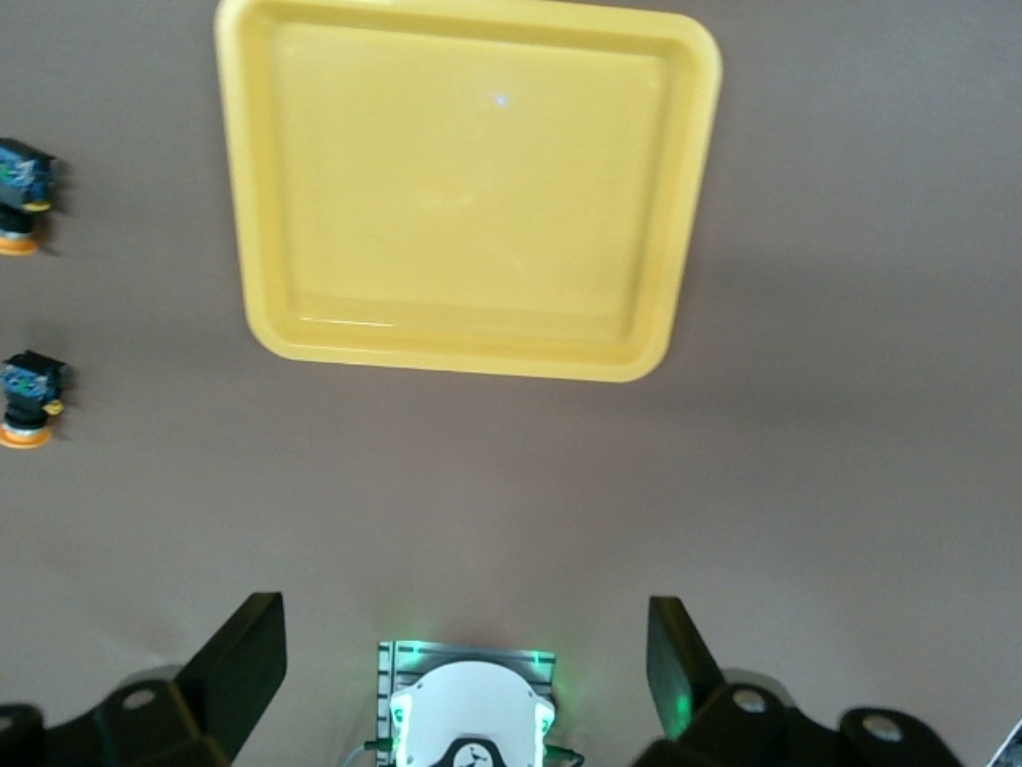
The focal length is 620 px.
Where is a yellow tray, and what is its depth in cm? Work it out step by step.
Pixel: (467, 176)
Opposite edges: (229, 167), (695, 198)
Apparent span = √((695 − 229)² + (198 − 167)²) = 467 px
True span ≈ 33.3 cm
Depth = focal length × true span ÷ apparent span = 620 × 33.3 ÷ 467 = 44.2 cm
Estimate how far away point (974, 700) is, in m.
0.725
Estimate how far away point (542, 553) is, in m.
0.624
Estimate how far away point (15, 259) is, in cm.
49.2
